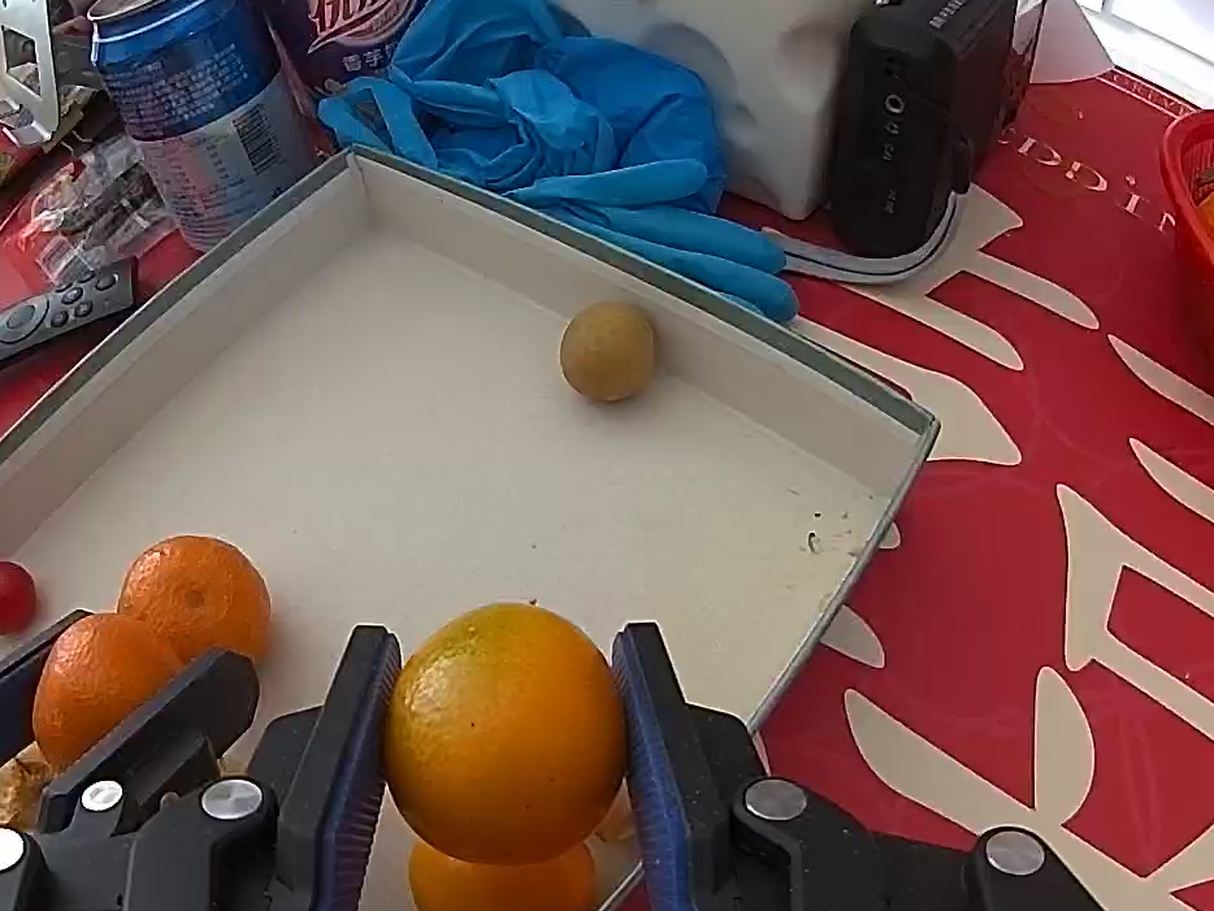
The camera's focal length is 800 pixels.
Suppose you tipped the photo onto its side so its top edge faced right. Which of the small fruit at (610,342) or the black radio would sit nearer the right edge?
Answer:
the black radio
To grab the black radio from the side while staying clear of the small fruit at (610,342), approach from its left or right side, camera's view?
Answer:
right
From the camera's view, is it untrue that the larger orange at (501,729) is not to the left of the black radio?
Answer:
yes
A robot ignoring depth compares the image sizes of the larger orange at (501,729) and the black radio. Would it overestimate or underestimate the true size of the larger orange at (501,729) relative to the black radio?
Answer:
overestimate
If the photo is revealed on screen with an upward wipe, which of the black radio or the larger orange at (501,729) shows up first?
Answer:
the larger orange
